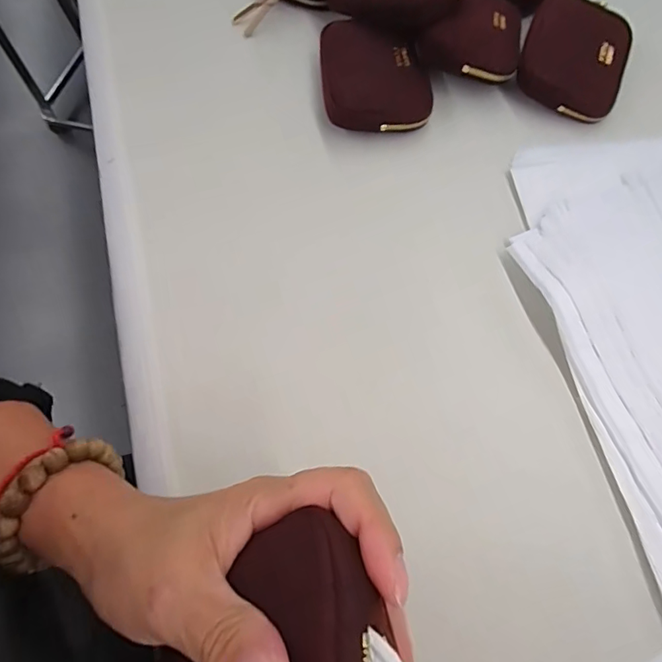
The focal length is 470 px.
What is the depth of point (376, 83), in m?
0.352
